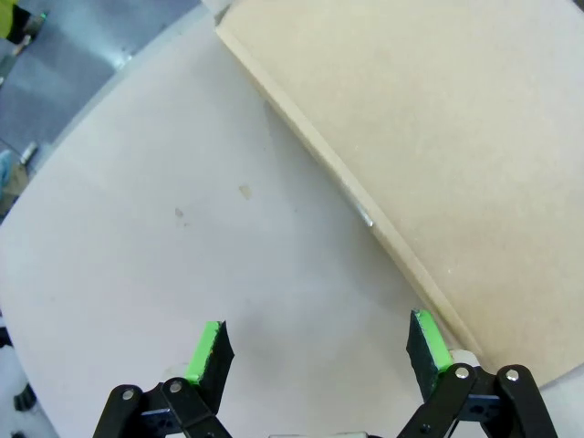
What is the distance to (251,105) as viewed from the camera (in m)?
0.238

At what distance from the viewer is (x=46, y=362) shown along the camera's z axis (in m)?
0.240

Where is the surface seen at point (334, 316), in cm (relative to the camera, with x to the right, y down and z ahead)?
(3.4, 6.2, 22.0)

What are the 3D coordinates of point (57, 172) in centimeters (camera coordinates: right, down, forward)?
(-21.5, -5.0, 26.0)

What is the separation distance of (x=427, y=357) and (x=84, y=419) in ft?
0.985

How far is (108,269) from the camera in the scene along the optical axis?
0.247m

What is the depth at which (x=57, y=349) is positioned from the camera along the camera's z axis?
0.791 ft

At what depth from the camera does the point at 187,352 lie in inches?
9.24

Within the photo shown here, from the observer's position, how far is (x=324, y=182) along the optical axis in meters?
0.227

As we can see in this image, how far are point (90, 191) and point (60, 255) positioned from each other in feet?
0.217

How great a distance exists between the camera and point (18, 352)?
242 mm

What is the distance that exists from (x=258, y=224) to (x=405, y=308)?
119 mm

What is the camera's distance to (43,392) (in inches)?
9.31

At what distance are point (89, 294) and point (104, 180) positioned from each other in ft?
0.325

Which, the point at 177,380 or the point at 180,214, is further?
the point at 180,214

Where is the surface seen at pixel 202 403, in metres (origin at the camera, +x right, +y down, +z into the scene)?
(-0.025, 0.054, 0.089)

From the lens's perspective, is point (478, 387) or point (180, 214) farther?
point (180, 214)

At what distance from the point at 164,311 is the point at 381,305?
0.531ft

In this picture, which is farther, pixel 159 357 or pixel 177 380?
pixel 159 357

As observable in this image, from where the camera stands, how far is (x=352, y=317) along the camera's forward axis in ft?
0.715

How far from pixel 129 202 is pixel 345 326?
19.5cm
